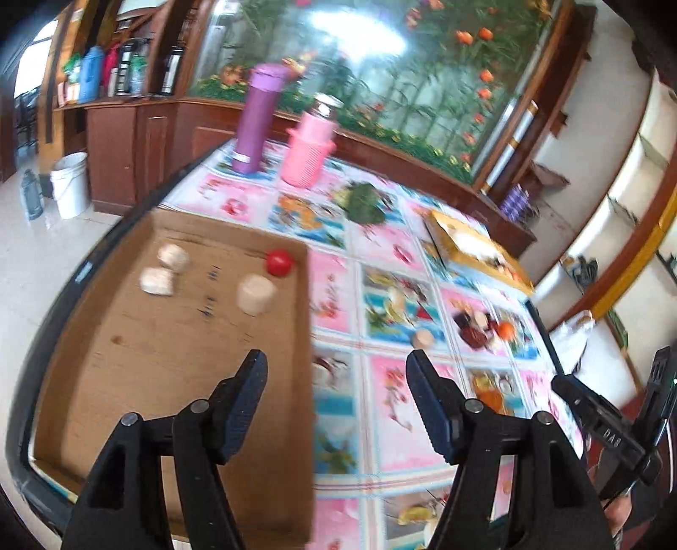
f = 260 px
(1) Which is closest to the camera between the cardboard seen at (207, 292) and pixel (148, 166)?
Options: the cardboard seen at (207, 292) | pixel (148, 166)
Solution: the cardboard seen at (207, 292)
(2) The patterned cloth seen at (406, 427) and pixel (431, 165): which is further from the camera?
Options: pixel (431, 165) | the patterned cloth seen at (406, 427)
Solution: pixel (431, 165)
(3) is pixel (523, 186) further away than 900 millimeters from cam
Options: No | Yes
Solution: Yes
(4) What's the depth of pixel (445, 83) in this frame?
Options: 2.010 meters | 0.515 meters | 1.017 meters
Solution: 1.017 meters
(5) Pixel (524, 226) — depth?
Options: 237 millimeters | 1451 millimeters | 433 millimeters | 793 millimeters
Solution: 1451 millimeters
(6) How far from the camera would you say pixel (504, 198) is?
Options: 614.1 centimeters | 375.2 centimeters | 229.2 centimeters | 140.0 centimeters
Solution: 140.0 centimeters
